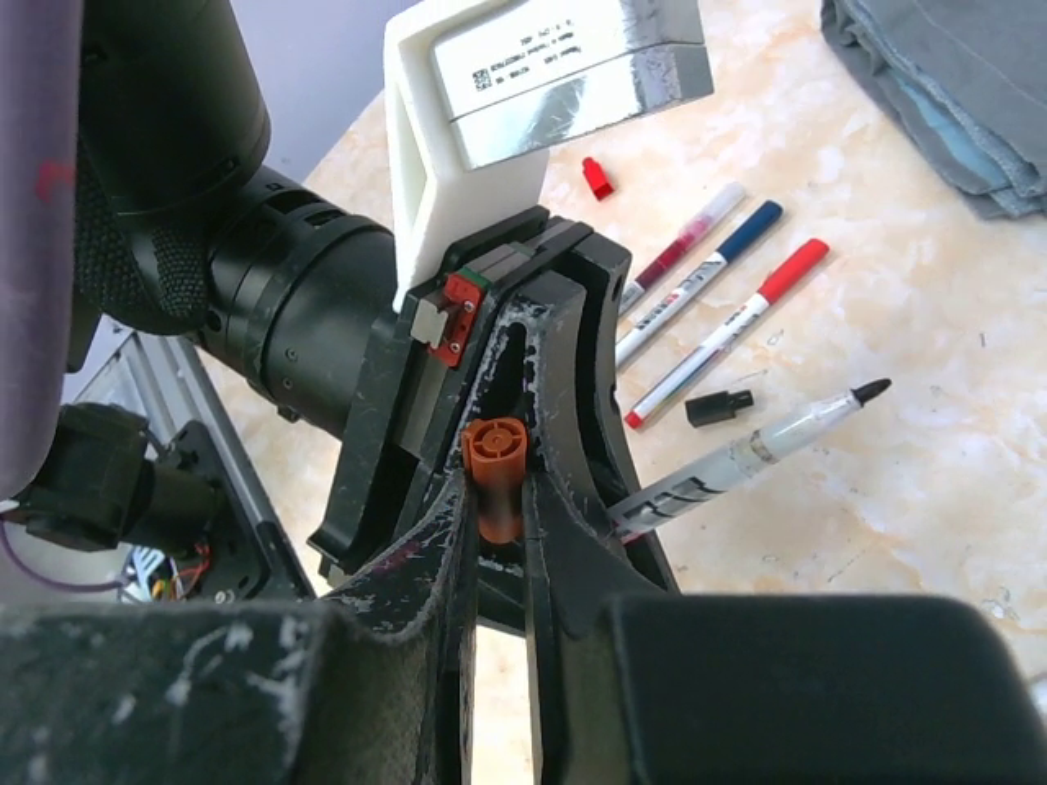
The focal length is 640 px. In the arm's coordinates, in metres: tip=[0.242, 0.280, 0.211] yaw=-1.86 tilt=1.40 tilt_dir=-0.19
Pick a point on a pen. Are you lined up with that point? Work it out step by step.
Pen: at (812, 252)
Going straight down, the gripper lands at: (710, 619)
Gap right in the image ≈ 0.083 m
Gap up in the image ≈ 0.176 m
Image right, in the arm's axes = (cos(yaw), sin(yaw)) = (cos(-1.86), sin(-1.86)) = (-0.285, -0.958)
Image up, in the arm's axes = (-sin(yaw), cos(yaw)) = (0.958, -0.285)
Move = gap right · image right + gap up · image up = 0.083 · (-0.285, -0.958) + 0.176 · (0.958, -0.285) = (0.145, -0.130) m
Target = tip + move = (0.242, 0.280) + (0.145, -0.130) = (0.387, 0.150) m
Length of the move = √(0.145² + (-0.130)²) = 0.195 m
Lined up (within 0.02 m)? 0.195 ≥ 0.02, so no
